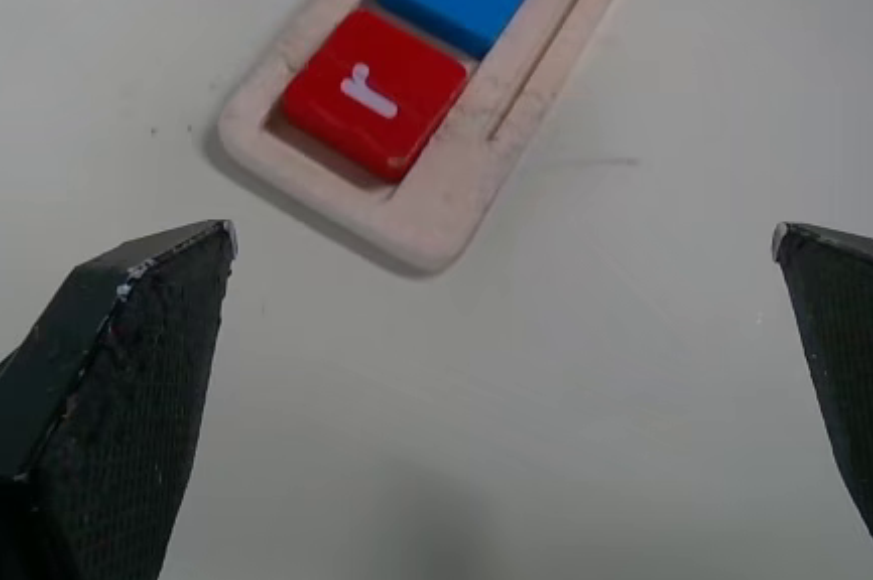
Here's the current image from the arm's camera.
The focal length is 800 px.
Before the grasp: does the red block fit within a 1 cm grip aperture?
no
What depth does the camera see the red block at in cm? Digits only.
17.3
